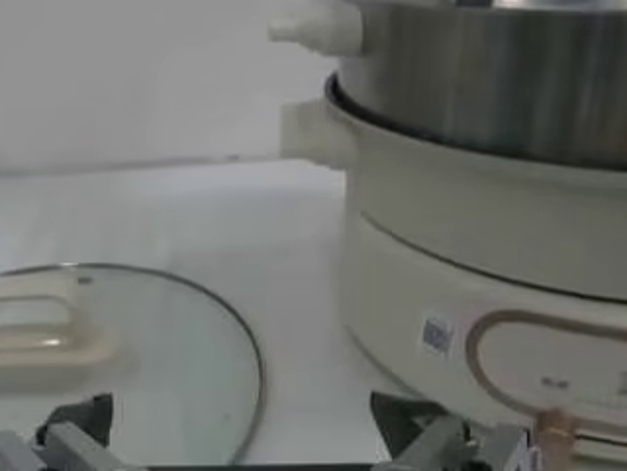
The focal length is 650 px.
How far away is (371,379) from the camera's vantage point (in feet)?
1.246

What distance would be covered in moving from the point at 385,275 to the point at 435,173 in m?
0.072

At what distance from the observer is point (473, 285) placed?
1.003 ft

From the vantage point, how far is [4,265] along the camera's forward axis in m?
0.494

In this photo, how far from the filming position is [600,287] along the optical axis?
279 mm

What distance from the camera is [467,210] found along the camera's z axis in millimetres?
294

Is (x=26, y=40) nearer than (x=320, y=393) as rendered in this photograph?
No

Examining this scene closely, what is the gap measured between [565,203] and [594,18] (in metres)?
0.068

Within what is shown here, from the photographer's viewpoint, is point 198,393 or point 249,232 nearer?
point 198,393

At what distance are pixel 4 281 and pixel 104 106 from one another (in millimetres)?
371

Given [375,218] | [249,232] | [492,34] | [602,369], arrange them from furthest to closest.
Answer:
1. [249,232]
2. [375,218]
3. [602,369]
4. [492,34]

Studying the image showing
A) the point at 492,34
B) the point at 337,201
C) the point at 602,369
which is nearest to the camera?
the point at 492,34

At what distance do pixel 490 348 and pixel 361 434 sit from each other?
82mm

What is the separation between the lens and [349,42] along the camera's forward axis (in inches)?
12.54

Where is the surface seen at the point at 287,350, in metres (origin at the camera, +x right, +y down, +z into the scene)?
(-0.018, 0.071, 0.403)

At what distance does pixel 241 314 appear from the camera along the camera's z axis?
0.438 m

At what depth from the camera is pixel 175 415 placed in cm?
34.5

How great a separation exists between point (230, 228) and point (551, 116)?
343 mm

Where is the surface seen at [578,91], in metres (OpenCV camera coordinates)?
(0.093, -0.051, 0.249)

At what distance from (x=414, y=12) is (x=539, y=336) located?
148mm

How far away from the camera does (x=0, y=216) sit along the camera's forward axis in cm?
58.2

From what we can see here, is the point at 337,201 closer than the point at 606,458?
No

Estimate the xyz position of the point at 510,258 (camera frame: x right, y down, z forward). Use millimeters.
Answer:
(82, 10, 292)
